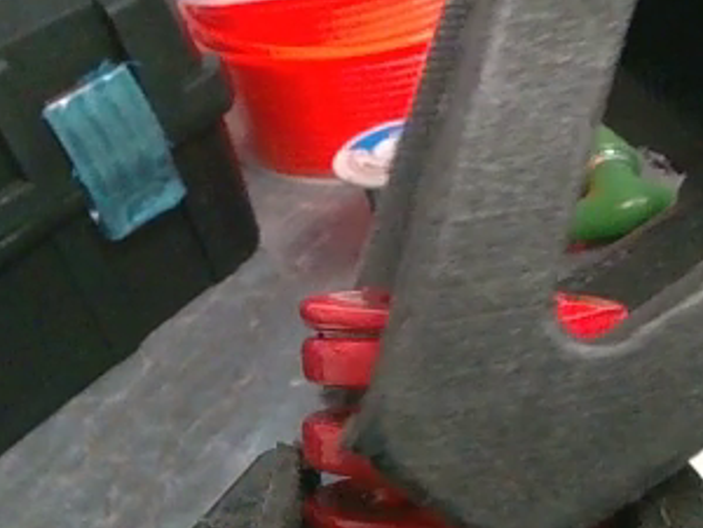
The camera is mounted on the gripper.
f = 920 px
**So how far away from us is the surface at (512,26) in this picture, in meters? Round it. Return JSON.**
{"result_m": 0.06}

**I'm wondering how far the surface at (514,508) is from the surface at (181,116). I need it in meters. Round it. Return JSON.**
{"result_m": 0.42}

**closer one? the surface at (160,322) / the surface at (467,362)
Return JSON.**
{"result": "surface at (467,362)"}

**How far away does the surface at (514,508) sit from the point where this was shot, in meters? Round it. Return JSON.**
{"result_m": 0.07}

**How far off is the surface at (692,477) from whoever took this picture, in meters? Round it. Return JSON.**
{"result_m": 0.08}

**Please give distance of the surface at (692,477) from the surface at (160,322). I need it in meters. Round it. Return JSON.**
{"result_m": 0.45}

